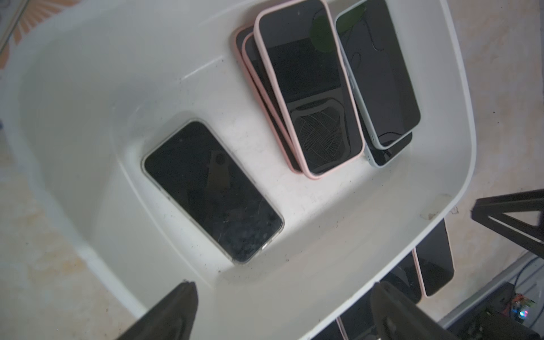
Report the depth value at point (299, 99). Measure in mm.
182 mm.
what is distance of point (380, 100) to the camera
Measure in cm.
The camera is 22 cm from point (380, 100).
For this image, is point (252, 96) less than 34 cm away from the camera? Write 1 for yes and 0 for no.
1
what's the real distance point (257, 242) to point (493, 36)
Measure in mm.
They're about 491 mm apart.
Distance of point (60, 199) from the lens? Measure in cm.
Depth: 11 cm.
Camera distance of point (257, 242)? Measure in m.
I'd estimate 0.22 m.
